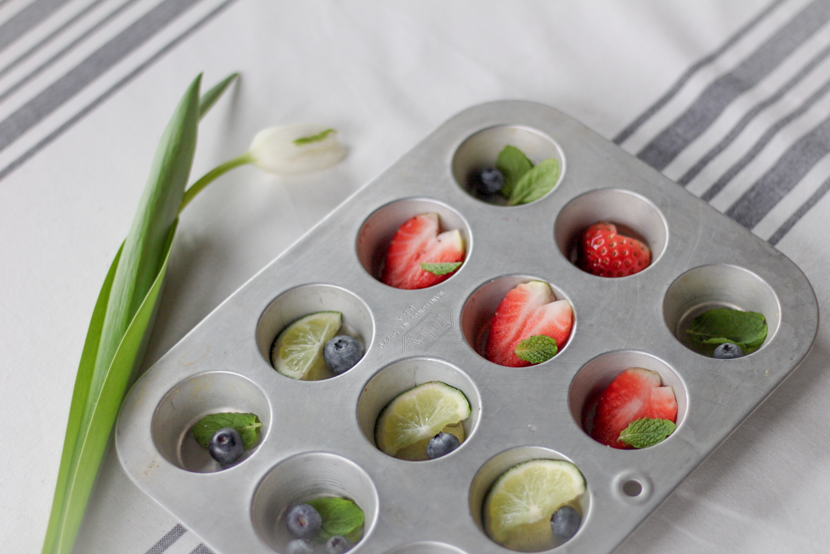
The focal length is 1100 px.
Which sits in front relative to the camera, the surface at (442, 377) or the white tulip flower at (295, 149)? The surface at (442, 377).
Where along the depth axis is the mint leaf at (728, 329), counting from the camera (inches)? About 18.1in.
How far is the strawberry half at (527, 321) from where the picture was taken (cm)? About 45.7cm.
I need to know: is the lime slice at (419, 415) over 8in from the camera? Yes.
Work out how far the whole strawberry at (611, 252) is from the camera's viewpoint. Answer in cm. About 47.4cm.
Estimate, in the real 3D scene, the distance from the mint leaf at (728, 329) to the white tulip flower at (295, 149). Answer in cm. About 21.8cm.
